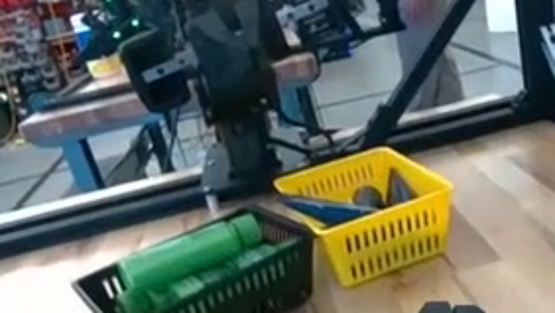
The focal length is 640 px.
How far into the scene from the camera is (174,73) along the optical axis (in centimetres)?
58.3

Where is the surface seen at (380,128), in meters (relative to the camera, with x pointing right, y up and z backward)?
(0.122, 0.032, -0.751)

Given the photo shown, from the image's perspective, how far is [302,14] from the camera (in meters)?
0.594

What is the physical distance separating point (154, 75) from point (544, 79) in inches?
17.68

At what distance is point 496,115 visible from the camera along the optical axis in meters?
0.753

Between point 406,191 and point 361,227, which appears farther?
point 406,191

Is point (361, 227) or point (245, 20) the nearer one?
point (361, 227)

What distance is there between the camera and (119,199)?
816mm

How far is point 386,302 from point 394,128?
37.4cm

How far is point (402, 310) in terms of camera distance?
43.3 centimetres

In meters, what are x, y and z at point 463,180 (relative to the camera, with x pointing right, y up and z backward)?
(0.190, -0.023, -0.634)

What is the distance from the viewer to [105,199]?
2.715 ft

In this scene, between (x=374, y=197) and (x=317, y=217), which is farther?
(x=374, y=197)

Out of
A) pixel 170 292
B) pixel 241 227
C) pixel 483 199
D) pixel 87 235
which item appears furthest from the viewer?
pixel 87 235

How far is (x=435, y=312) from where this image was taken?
9.7cm

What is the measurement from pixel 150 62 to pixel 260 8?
10.3cm

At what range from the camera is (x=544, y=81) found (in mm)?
738

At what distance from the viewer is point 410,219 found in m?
0.470

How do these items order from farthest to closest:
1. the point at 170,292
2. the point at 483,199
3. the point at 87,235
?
the point at 87,235, the point at 483,199, the point at 170,292

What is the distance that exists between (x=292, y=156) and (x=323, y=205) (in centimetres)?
28.7

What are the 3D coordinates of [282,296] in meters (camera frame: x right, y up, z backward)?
(0.004, -0.102, -0.467)

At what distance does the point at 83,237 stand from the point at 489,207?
459 mm

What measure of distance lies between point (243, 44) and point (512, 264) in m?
0.273
